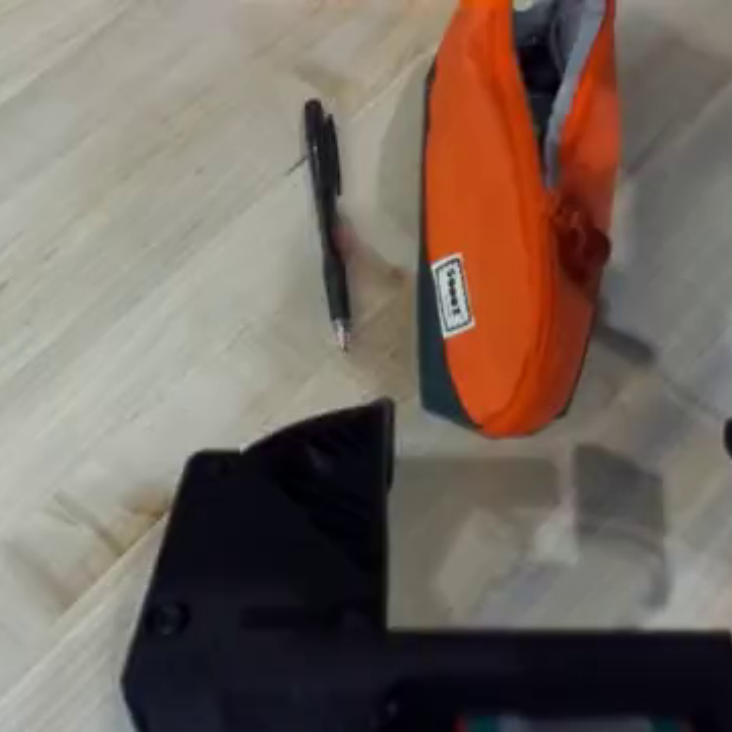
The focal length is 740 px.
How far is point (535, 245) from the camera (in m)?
0.308
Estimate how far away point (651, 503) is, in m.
0.380
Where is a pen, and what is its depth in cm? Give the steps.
Location: (318, 123)
Opposite edges: (316, 99), (344, 350)
Apparent span = sqrt((344 - 316)^2 + (350 - 99)^2) = 253 px
Actual span: about 14.2 cm
Distance = focal length * actual span / apparent span = 740 * 14.2 / 253 = 41.5 cm
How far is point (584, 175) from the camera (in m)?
0.337
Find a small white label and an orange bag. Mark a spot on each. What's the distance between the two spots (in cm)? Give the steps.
Small white label: pixel (450, 273), depth: about 35.6 cm
Orange bag: pixel (521, 94), depth: about 32.6 cm
Offset in the image plane: about 8.0 cm
Depth offset = 35.6 - 32.6 = 3.0 cm
Straight-line distance = sqrt(offset in the image plane^2 + depth offset^2) = sqrt(8.0^2 + 3.0^2) = 8.5 cm
